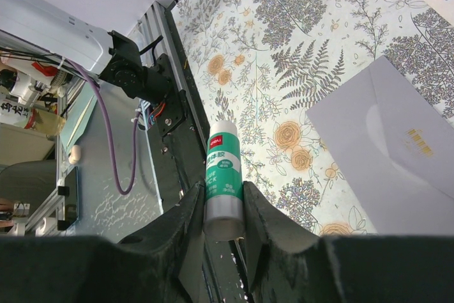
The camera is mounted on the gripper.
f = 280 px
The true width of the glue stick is 0.018 m.
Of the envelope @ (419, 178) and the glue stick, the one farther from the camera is the envelope.
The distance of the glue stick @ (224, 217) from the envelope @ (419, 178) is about 0.244 m.
